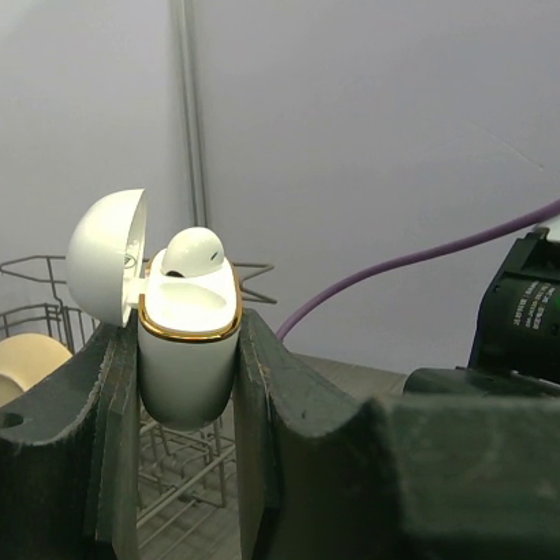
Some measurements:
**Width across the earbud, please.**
1.4 centimeters

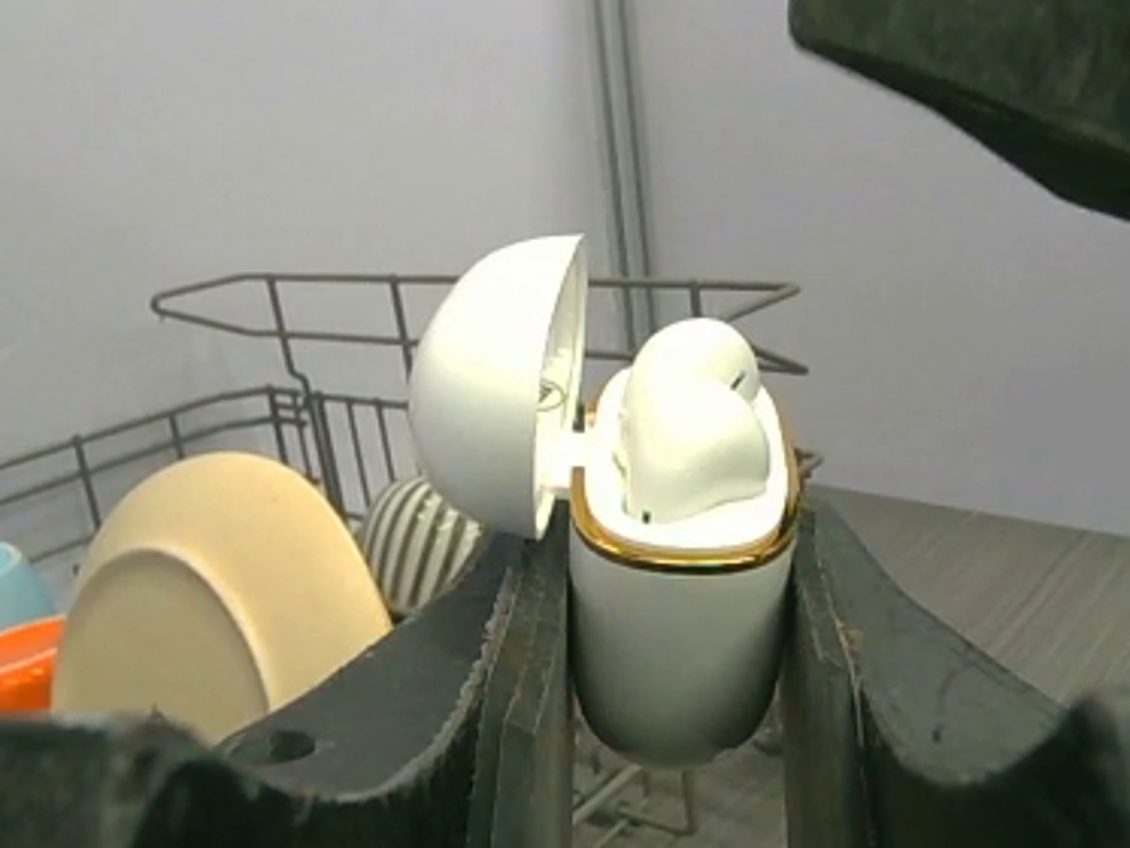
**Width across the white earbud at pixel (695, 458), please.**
1.4 centimeters

